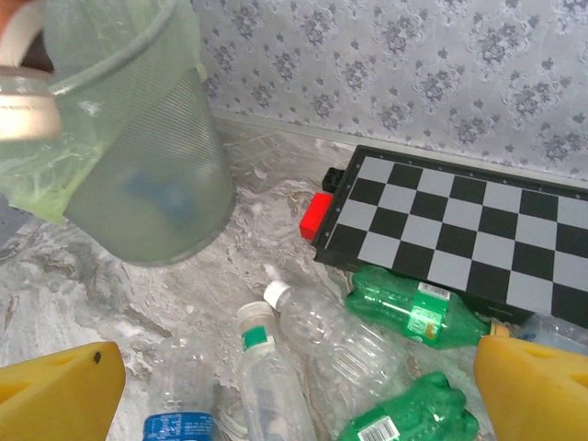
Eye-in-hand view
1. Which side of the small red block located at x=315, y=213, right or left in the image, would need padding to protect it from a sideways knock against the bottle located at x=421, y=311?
Right
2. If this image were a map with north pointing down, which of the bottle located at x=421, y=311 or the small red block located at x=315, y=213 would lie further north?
The bottle
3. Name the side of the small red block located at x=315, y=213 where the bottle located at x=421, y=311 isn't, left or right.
Left
